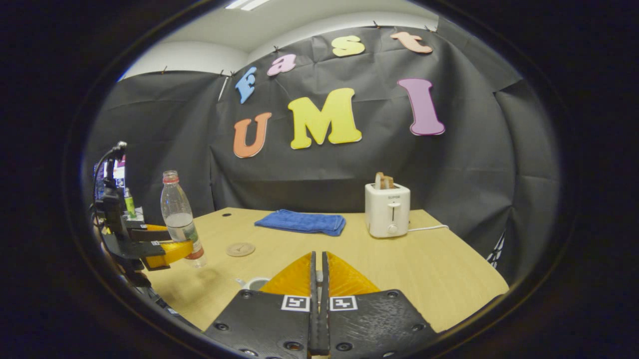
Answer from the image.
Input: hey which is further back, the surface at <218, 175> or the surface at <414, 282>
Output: The surface at <218, 175>
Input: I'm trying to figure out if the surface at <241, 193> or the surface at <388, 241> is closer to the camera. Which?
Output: The surface at <388, 241>
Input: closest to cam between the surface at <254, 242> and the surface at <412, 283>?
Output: The surface at <412, 283>
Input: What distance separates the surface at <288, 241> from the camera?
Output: 462mm
